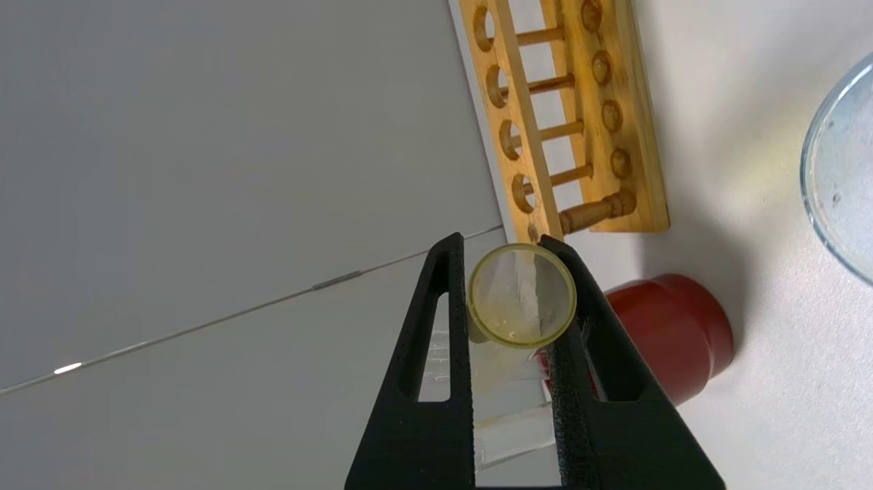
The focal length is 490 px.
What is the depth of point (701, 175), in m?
0.266
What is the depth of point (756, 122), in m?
0.230
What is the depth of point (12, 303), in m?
0.348
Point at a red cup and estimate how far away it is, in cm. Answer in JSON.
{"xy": [672, 316], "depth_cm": 27.0}
